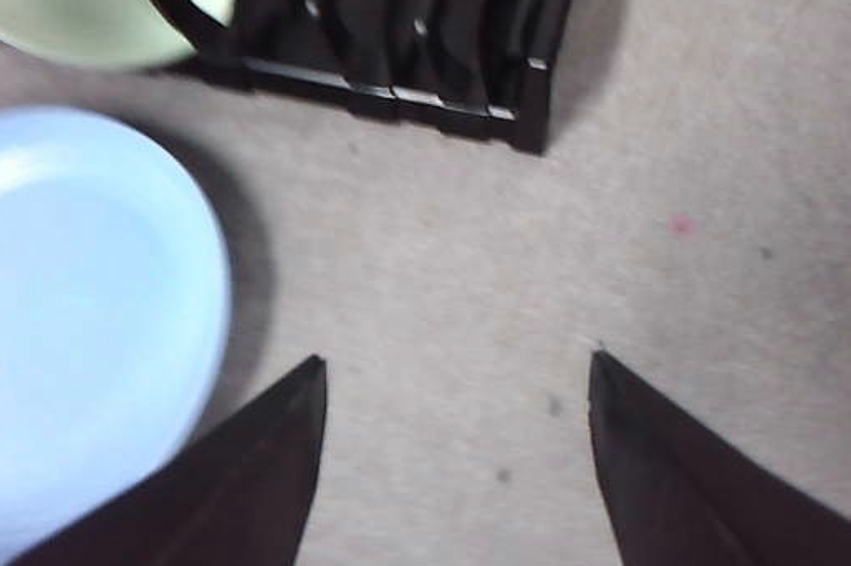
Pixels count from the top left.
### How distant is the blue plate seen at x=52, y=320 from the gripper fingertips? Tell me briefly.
The blue plate seen at x=52, y=320 is 11.0 inches away.

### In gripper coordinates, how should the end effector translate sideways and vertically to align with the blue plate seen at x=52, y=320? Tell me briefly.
It's 7.1 inches to the left and 3.9 inches down.

